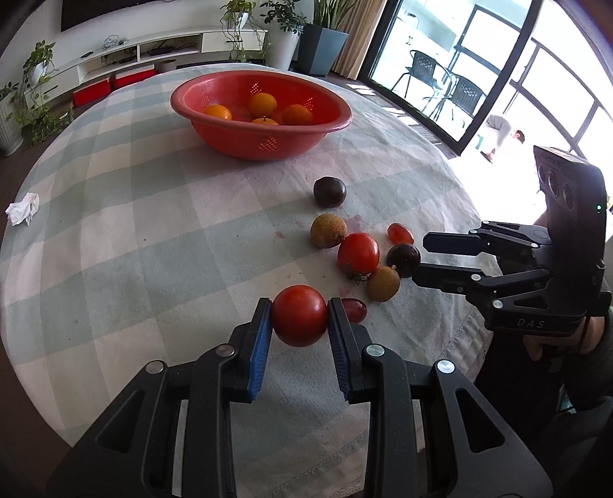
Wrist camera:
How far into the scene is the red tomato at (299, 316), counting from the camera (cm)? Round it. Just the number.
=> 11
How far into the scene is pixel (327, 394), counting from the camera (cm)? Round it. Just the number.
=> 13
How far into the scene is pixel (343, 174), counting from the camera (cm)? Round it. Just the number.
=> 25
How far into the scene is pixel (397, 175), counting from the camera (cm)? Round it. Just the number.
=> 28
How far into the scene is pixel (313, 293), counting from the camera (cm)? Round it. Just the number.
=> 11
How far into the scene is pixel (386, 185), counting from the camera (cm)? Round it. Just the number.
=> 26
